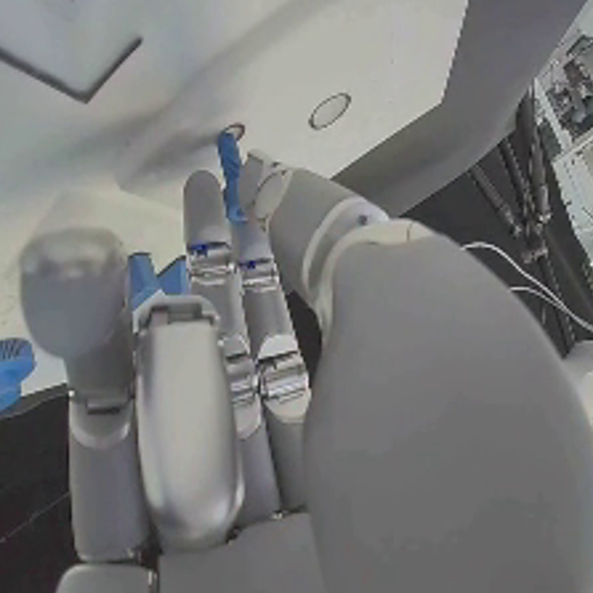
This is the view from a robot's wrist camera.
[request] Where along the depth axis is the surface at (30,394), counting from the camera?
1. 491 mm 2. 278 mm
[reply] 2
[request] How far is the surface at (570,240) from where the picture was taken?
1. 3692 mm 2. 1235 mm 3. 2135 mm 4. 6383 mm
[reply] 2
[request] In this picture, how far from the camera is the surface at (248,75)?
1. 56 mm 2. 112 mm
[reply] 2
[request] distance from the surface at (570,240) to the surface at (30,394)?
1. 3591 mm 2. 1731 mm
[reply] 2
